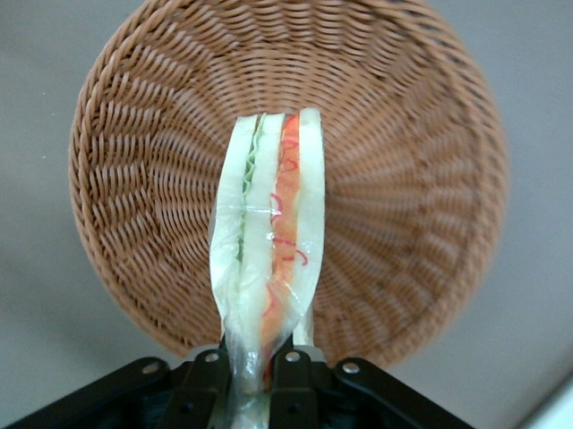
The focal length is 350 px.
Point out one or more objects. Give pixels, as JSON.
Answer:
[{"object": "clear-wrapped sandwich", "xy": [268, 241]}]

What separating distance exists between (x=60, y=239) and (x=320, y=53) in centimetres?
28.2

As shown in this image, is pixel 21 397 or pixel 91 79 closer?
pixel 91 79

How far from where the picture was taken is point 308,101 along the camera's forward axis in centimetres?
25.2

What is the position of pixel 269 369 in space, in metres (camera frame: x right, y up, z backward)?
(-0.007, -0.053, -0.122)

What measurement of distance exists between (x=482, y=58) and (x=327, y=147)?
126mm

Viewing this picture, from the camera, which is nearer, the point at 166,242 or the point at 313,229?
the point at 313,229

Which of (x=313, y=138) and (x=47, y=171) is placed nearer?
(x=313, y=138)

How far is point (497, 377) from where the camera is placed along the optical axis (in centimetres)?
30.9

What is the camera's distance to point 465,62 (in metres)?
0.195

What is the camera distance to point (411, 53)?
0.208 m

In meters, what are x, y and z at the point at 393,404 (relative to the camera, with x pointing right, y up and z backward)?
(0.028, -0.050, -0.093)

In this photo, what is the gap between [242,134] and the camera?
173 millimetres

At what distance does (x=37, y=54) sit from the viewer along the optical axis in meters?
0.279

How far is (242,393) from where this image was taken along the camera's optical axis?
118mm

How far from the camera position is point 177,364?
1.126 ft

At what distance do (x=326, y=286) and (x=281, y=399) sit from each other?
0.197 metres

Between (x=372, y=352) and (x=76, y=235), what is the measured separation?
0.910 feet
